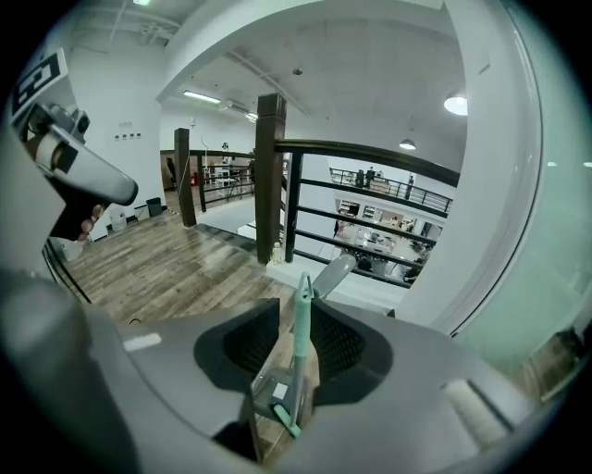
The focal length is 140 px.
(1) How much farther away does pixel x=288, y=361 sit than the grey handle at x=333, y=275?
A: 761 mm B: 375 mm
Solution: B
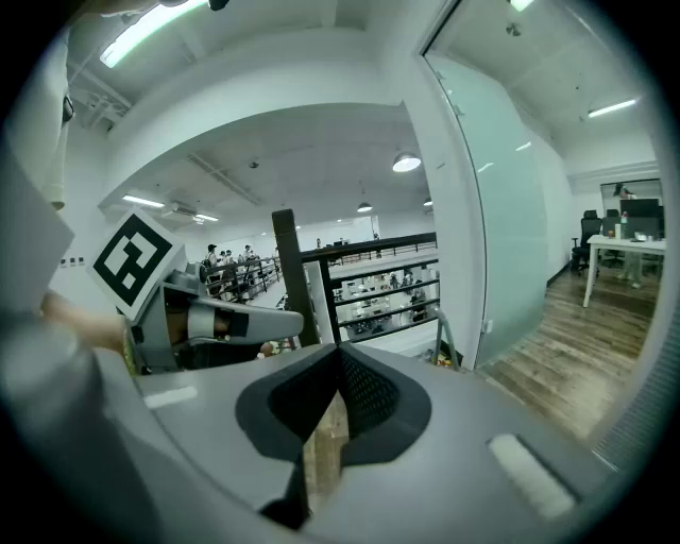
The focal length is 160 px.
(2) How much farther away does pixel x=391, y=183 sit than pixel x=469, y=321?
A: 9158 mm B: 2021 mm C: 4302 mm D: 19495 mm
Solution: C
